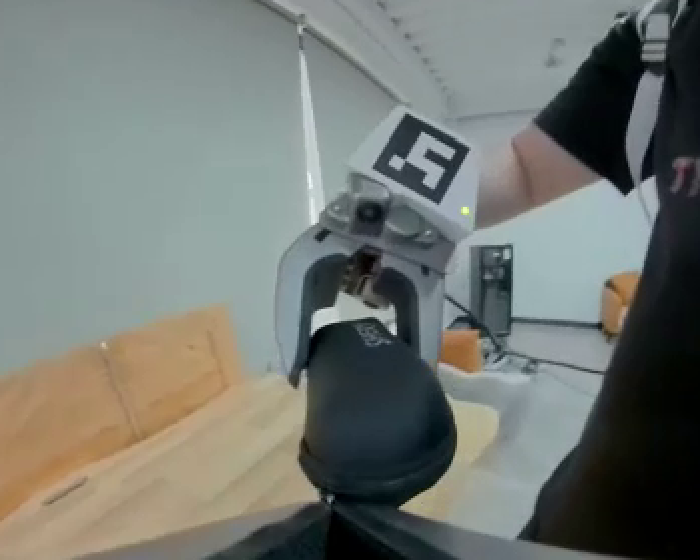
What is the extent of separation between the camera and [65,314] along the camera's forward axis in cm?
63.9

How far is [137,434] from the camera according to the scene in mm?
588

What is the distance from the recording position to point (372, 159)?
0.203m

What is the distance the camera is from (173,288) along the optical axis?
951 millimetres

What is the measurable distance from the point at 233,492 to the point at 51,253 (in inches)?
31.37

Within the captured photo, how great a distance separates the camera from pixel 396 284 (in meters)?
0.220

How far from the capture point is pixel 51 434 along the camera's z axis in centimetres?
42.0

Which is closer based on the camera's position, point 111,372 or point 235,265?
point 111,372

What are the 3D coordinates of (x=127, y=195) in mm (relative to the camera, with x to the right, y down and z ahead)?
(-687, -301, 836)

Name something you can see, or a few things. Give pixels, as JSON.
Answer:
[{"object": "case", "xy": [376, 406]}]

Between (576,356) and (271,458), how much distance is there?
3.494 meters

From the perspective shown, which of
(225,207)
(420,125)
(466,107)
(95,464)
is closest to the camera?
(420,125)

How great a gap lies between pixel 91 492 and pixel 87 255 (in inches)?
25.45

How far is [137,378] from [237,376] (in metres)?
0.328

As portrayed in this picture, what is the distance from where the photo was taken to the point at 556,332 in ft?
11.497

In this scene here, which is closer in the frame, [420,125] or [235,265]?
[420,125]

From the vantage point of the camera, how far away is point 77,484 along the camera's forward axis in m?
0.399

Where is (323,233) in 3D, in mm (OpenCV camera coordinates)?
(-18, -33, 216)
